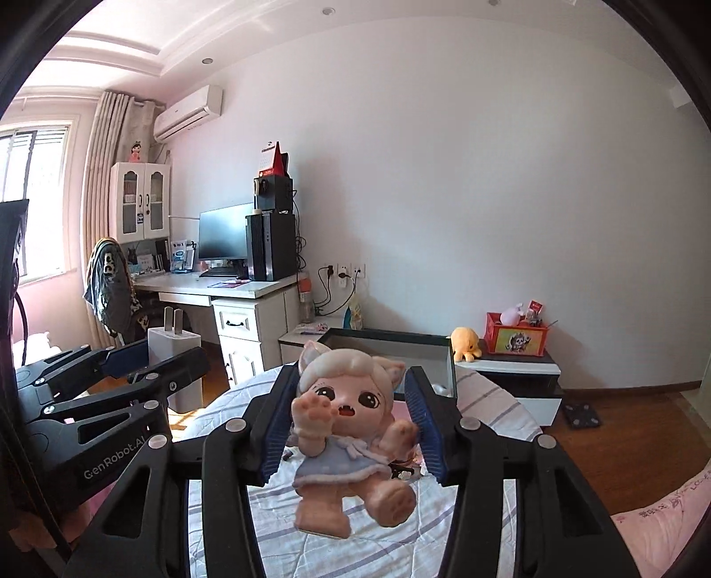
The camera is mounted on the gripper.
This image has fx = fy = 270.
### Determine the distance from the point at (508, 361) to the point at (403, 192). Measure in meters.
Approximately 1.036 m.

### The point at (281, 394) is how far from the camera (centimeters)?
That's 8.9 cm.

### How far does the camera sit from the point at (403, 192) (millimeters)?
The point at (403, 192) sits about 1398 mm away.

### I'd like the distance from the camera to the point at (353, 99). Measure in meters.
I'd estimate 1.335 m.

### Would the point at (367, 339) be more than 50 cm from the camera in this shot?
yes

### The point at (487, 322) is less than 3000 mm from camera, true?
yes

